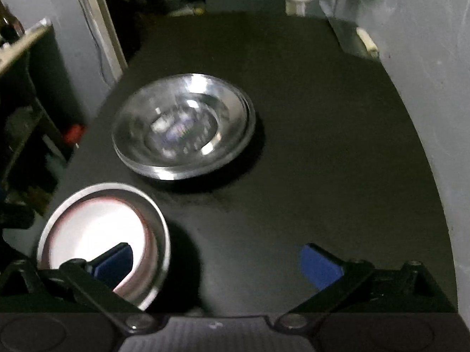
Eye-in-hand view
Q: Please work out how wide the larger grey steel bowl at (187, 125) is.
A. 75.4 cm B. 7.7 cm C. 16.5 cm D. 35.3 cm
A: C
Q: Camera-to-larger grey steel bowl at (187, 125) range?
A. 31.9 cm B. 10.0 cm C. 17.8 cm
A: A
